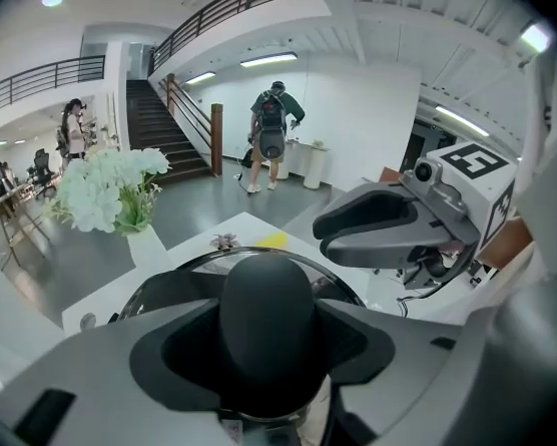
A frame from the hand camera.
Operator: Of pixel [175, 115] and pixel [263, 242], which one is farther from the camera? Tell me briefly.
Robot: Probably pixel [175, 115].
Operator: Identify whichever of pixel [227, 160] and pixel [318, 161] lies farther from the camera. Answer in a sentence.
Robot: Pixel [227, 160] is the more distant one.
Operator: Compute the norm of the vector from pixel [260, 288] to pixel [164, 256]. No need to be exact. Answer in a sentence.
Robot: It's about 0.3 meters.
